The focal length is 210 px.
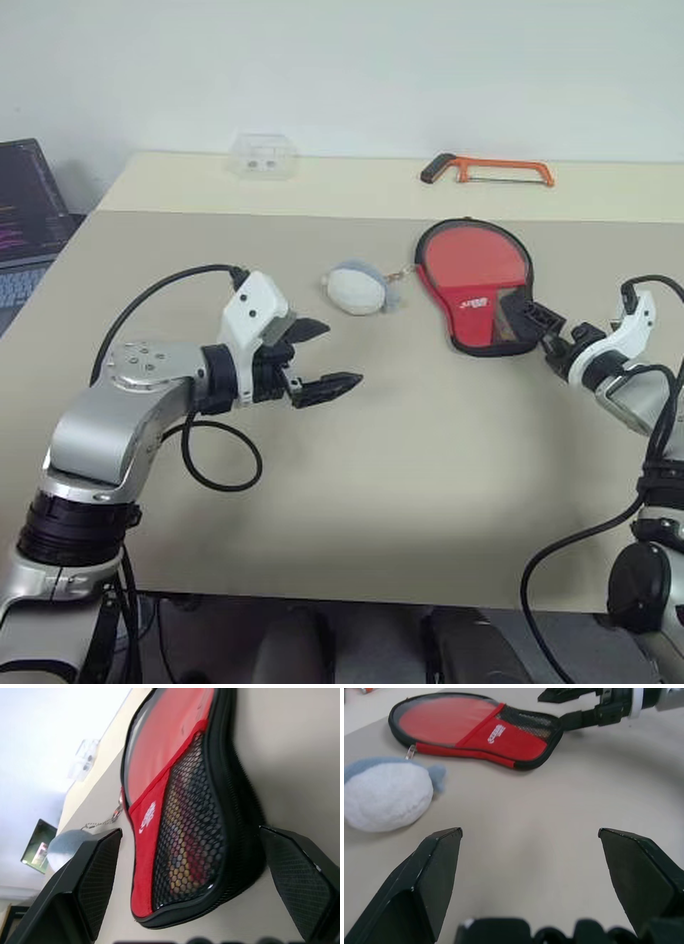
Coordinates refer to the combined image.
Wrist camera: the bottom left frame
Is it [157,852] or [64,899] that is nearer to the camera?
[64,899]

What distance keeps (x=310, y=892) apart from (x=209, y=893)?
39 mm

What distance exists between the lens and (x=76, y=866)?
6.7 cm

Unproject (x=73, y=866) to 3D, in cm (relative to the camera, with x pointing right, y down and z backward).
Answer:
(-3.0, 1.6, -6.7)

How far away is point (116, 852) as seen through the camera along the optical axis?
0.315ft

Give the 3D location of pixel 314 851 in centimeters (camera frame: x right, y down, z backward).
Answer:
(5.0, 1.2, -7.1)

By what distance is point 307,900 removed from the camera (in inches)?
2.70

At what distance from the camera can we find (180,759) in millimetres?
157

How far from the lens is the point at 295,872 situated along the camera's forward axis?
74 mm

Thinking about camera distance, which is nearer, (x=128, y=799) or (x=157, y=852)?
(x=157, y=852)

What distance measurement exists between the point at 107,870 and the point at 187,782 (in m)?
0.079

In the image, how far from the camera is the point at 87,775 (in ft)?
2.042

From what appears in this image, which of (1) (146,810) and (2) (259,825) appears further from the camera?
(1) (146,810)

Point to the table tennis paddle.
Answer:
[185, 858]

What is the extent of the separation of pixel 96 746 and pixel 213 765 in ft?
1.847

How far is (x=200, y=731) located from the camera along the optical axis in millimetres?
141

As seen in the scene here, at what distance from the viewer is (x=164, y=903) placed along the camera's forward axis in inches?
4.67
